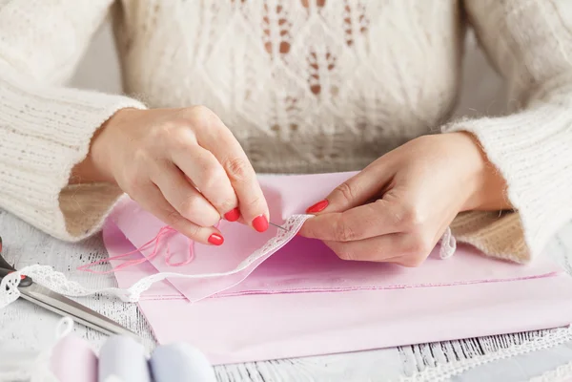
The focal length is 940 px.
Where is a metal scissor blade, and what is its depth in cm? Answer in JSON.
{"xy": [72, 310], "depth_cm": 57.3}
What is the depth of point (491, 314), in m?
0.589
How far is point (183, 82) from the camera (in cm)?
77.9
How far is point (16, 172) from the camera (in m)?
0.685
